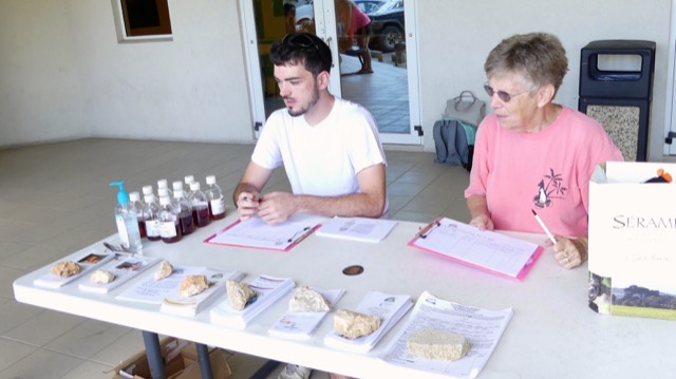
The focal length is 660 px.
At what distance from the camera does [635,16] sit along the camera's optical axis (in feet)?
15.7

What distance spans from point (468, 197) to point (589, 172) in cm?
42

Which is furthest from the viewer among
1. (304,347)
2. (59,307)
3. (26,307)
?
(26,307)

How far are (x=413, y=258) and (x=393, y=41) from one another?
4.42 m

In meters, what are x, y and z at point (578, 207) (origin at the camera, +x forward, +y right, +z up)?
(2.06, 0.75, -0.06)

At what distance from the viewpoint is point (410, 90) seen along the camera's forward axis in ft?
19.6

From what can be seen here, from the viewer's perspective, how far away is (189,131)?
7.29 metres

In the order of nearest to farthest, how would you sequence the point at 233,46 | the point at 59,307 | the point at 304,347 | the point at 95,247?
the point at 304,347, the point at 59,307, the point at 95,247, the point at 233,46

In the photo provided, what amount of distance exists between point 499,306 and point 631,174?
1.34 ft

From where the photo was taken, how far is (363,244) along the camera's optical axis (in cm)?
196

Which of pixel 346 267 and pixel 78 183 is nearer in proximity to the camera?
pixel 346 267

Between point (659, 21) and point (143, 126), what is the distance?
5407mm

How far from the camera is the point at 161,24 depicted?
7.34m

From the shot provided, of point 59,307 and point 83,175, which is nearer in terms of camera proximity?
point 59,307

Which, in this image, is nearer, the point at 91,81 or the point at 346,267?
the point at 346,267

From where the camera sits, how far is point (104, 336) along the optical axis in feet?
10.1

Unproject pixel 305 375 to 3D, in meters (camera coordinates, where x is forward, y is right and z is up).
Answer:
(2.50, -0.12, -0.70)

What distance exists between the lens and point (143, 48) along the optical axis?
732 centimetres

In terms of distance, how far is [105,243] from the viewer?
2123 mm

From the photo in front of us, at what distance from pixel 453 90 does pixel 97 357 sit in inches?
149

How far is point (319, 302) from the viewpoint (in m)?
1.55

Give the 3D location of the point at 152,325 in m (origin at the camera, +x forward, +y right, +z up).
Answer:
(1.61, -0.45, -0.33)

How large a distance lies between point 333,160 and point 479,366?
1334 millimetres
